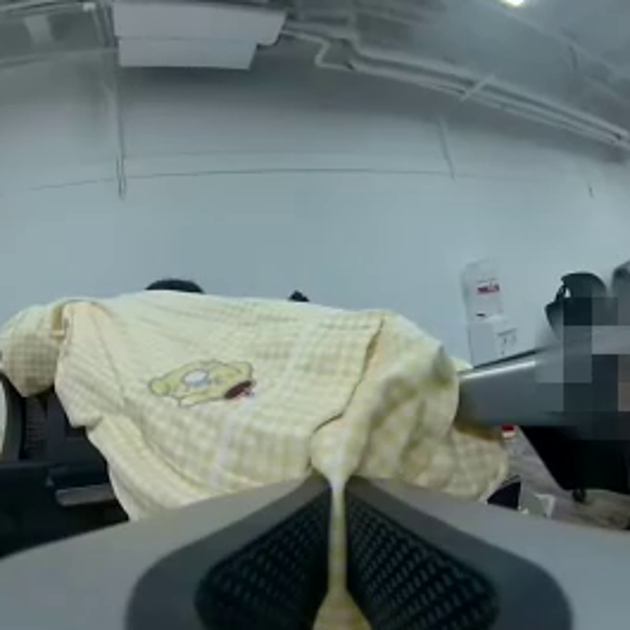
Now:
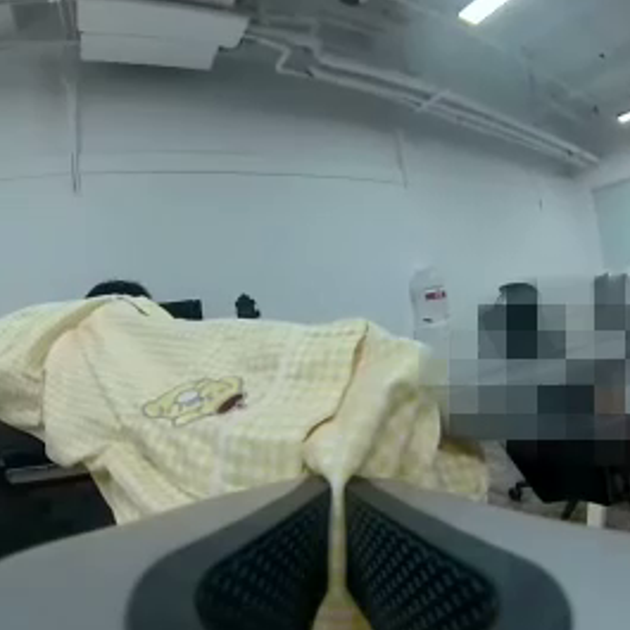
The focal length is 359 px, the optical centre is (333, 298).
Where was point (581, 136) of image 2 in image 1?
[629, 119]
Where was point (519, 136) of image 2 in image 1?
[566, 121]
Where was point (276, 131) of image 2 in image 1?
[319, 127]
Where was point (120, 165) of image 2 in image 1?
[164, 168]
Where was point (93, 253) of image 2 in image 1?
[145, 254]
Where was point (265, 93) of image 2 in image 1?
[305, 90]
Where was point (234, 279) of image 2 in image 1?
[289, 278]
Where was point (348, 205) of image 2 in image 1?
[395, 199]
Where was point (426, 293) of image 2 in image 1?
[479, 287]
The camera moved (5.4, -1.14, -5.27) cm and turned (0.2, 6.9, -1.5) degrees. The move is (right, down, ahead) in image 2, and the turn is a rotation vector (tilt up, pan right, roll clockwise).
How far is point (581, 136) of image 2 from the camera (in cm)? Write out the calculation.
Match in image 1: (629, 119)
Lens distortion: too large to triangulate
Depth: about 464.0 cm
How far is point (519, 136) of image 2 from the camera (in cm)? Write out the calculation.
Match in image 1: (566, 121)
Lens distortion: too large to triangulate
Depth: about 364.4 cm
